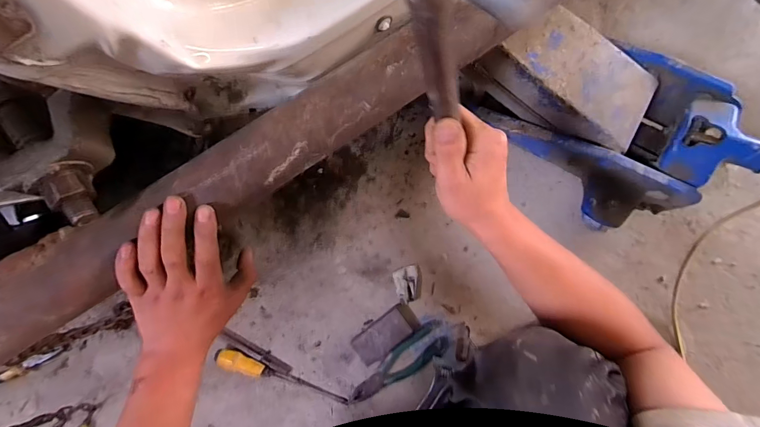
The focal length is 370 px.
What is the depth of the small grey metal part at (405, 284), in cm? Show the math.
Opposite edges: (407, 265), (407, 303)
Real size parallel to the image plane ≈ 7.2 cm
Apparent size = 303 − 265 = 38 px
Depth = focal length × real size / apparent size = 370 × 7.2 / 38 = 70.1 cm
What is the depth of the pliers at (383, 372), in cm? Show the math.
Opposite edges: (352, 402), (447, 326)
Real size parallel to the image plane ≈ 22.4 cm
Apparent size = √((447 − 352)² + (402 − 326)²) = 122 px
Depth = focal length × real size / apparent size = 370 × 22.4 / 122 = 67.9 cm
